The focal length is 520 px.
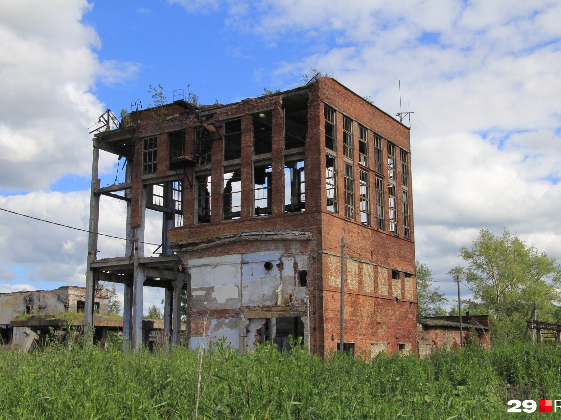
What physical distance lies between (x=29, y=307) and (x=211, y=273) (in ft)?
65.1

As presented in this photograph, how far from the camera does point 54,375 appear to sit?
24.4 ft

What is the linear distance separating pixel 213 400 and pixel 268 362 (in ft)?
2.93

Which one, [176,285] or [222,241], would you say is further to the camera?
[176,285]

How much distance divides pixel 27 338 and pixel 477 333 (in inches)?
1008

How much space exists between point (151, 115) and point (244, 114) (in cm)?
565

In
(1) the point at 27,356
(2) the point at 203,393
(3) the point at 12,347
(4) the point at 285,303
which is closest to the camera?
(2) the point at 203,393

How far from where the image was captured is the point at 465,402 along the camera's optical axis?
869 cm

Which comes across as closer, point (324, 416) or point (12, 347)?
point (324, 416)

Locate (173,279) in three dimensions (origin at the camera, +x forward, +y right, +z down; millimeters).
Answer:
(25883, -5335, 3469)

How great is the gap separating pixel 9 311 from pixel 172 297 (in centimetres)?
1510

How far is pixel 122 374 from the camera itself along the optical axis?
7410 mm

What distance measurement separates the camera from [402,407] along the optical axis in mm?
8024

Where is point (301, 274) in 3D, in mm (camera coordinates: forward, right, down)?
(20036, 818, 2470)

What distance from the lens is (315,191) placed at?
814 inches

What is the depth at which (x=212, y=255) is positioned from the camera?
21635 millimetres

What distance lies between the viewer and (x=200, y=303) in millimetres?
21500

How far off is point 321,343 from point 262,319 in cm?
252

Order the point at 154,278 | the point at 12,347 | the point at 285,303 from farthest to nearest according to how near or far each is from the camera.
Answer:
1. the point at 154,278
2. the point at 285,303
3. the point at 12,347

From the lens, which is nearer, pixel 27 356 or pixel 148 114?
pixel 27 356

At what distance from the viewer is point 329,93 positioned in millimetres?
22264

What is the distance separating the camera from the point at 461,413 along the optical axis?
7393 millimetres

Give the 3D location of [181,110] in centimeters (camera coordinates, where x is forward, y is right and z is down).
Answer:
(2535, -485, -489)
